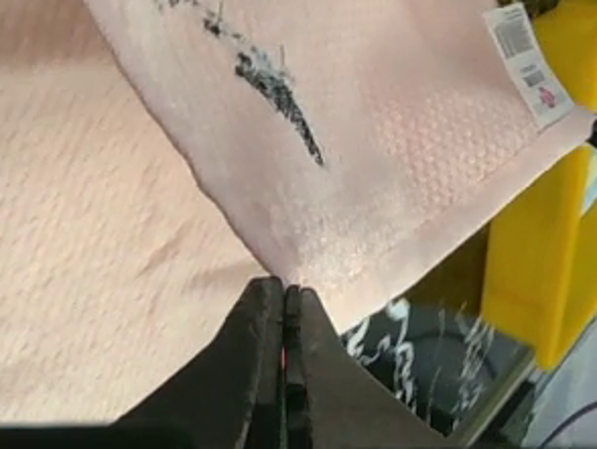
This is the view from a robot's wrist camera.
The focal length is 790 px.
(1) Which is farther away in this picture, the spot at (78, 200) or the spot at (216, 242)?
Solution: spot at (216, 242)
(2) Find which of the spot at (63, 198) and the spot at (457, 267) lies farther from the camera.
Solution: spot at (457, 267)
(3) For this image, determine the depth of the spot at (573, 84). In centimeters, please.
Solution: 45.2
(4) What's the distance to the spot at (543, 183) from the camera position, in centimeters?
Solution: 49.2
